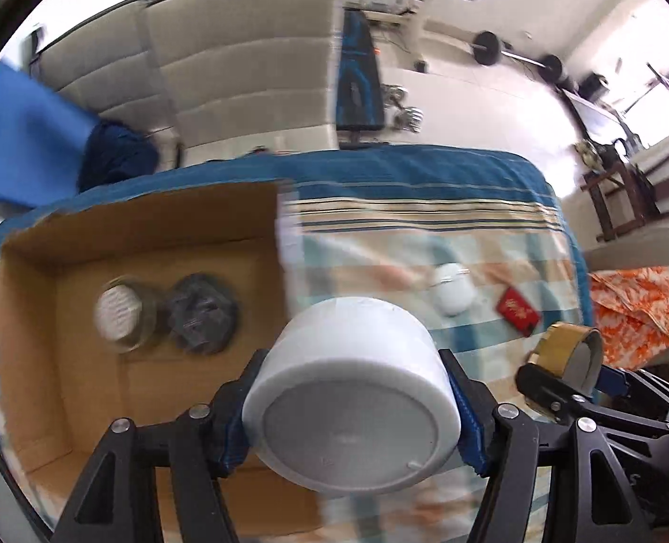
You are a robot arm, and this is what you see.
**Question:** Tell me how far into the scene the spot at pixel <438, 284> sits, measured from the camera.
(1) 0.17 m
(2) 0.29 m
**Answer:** 2

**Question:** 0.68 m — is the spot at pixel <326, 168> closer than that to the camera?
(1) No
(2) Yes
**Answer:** 2

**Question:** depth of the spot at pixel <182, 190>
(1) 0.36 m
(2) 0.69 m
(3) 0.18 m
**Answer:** 3

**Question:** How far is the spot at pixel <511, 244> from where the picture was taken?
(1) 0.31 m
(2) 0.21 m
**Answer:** 1

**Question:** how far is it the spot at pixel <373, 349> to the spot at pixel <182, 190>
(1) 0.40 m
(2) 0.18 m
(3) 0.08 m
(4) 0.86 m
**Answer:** 2

